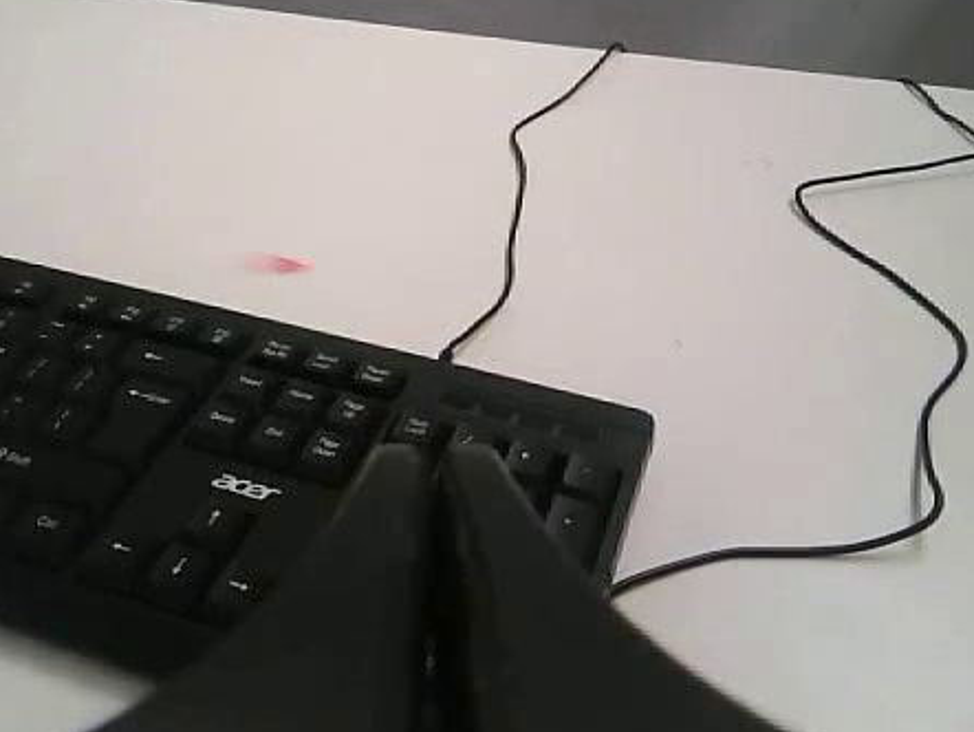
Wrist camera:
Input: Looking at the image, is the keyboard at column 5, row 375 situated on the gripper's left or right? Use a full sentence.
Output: To reach the keyboard at column 5, row 375, the hand has to go left.
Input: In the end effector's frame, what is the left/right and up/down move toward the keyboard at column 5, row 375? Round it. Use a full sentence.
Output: The in-plane displacement from the gripper axis to the keyboard at column 5, row 375 amounts to 0.14 meters to the left and 0.09 meters down.
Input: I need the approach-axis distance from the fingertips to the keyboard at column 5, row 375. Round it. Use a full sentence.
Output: The along-axis distance from the fingertips to the keyboard at column 5, row 375 works out to 0.24 meters.
